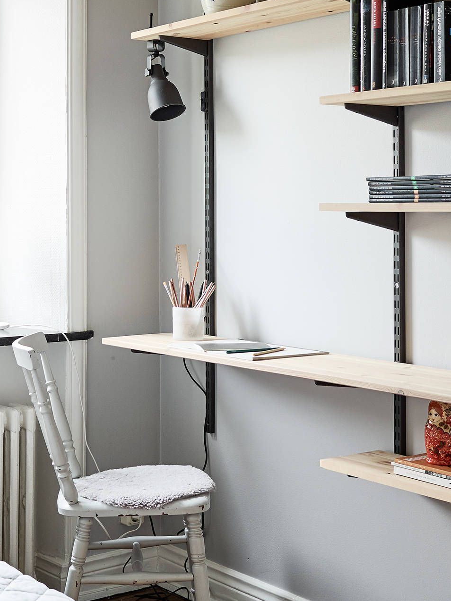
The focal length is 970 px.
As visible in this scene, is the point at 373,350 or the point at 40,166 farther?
the point at 40,166

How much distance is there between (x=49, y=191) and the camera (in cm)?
318

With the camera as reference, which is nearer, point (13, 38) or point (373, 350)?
point (373, 350)

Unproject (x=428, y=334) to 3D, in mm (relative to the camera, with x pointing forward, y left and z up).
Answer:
(2412, -493, -79)

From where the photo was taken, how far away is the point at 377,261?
2.53m

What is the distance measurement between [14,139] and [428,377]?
5.76 ft

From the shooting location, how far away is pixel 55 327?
3.17 metres

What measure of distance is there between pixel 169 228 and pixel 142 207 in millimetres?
118

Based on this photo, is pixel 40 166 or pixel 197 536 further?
pixel 40 166

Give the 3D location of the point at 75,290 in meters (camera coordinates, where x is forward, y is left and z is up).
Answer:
(3.14, 0.49, 0.03)

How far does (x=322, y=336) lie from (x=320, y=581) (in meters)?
0.68

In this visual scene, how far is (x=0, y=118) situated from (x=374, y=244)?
1.52 m

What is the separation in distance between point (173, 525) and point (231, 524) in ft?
0.98

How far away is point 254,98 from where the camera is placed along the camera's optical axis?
287cm

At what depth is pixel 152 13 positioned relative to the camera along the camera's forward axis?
10.7 ft

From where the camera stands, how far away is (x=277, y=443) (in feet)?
9.49

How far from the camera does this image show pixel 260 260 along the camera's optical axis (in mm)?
2898

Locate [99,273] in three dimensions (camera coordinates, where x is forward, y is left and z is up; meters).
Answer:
(3.19, 0.42, 0.09)

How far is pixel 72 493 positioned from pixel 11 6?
5.65 feet

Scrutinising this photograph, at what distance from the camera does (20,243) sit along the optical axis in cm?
331

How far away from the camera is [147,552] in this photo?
11.0ft
